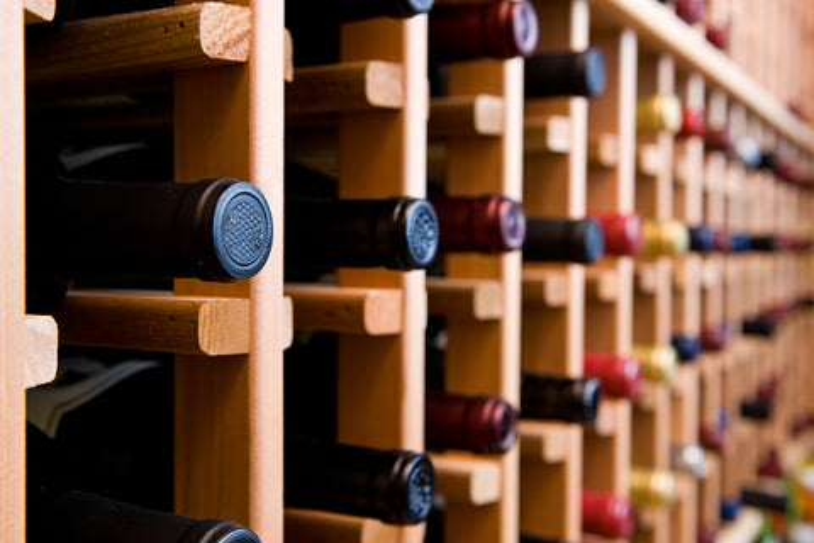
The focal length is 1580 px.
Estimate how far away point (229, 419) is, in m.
0.575
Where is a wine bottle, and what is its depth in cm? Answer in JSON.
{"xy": [144, 229], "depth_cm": 51.6}
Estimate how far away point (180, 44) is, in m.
0.539
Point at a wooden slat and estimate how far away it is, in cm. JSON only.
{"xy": [156, 323], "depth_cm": 55.8}
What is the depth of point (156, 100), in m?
0.732
